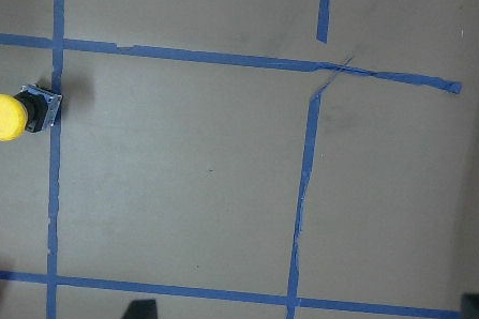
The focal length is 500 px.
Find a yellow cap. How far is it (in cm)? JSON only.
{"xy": [3, 117], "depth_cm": 39.4}
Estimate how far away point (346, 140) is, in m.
0.474
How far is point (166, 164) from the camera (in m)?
0.479
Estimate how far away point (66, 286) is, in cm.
50.1
